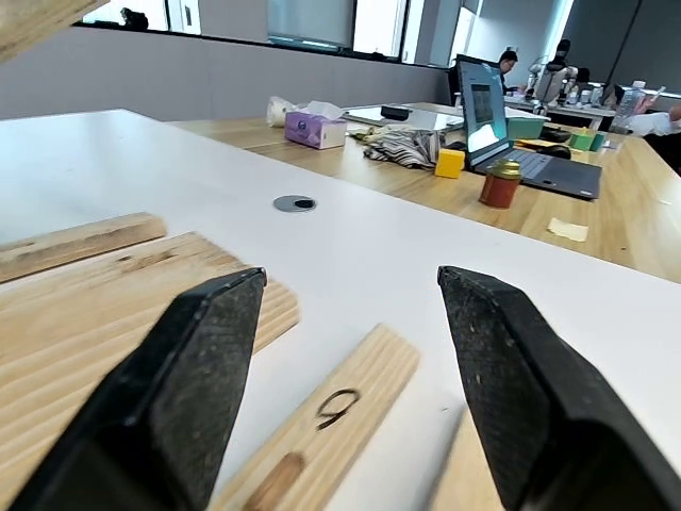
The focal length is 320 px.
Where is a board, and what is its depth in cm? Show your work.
Position in the image: (296, 471)
Edges: (294, 411), (350, 465)
Span in pixels = sqrt((350 - 294)^2 + (465 - 411)^2) = 78 px
Physical span ≈ 3.6 cm
Distance from the camera = focal length * physical span / span in pixels = 320 * 3.6 / 78 = 14.8 cm
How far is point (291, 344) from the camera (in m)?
0.231
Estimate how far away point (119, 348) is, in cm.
18.4
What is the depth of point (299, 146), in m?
0.798
